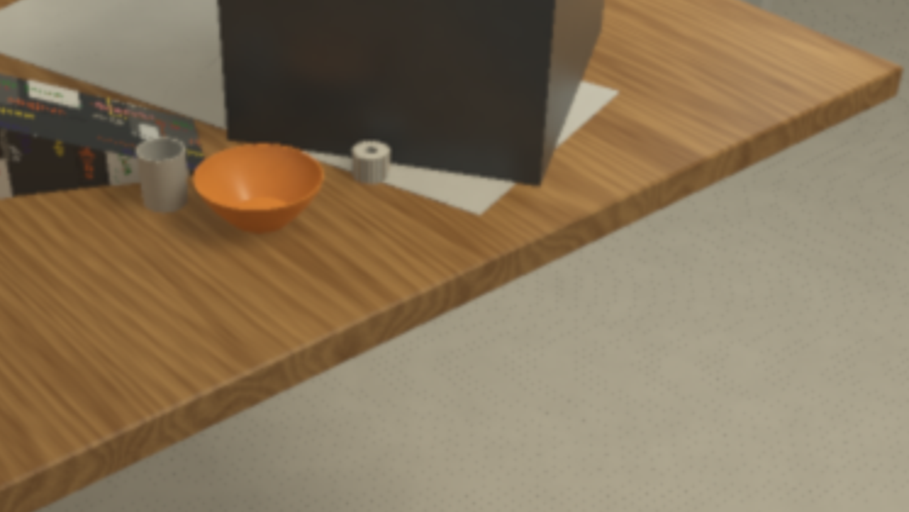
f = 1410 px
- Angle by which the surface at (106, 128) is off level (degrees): 21
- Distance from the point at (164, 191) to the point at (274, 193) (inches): 3.0
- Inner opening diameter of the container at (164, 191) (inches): 1.2
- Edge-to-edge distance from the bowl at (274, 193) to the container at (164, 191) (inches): 0.5
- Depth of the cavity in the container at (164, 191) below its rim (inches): 1.4
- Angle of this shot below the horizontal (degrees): 33
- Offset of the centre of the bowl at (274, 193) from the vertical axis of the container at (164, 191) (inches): 2.8
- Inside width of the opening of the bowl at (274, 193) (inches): 3.4
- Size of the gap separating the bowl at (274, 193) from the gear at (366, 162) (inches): 1.6
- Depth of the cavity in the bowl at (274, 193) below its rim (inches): 1.2
